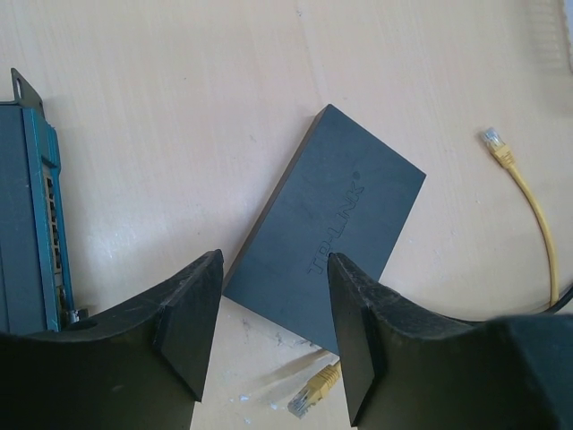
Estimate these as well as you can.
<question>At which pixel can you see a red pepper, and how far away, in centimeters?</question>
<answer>I can't answer that: there isn't a red pepper in the photo.</answer>
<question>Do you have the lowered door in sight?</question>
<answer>no</answer>
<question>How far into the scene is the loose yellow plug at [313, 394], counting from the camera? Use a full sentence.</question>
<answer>The picture puts the loose yellow plug at [313, 394] at a depth of 22.9 cm.</answer>
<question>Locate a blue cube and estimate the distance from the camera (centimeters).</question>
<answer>There isn't a blue cube in this view.</answer>
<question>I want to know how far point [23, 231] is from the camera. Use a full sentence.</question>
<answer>Point [23, 231] appears at a camera distance of 17.3 cm.</answer>
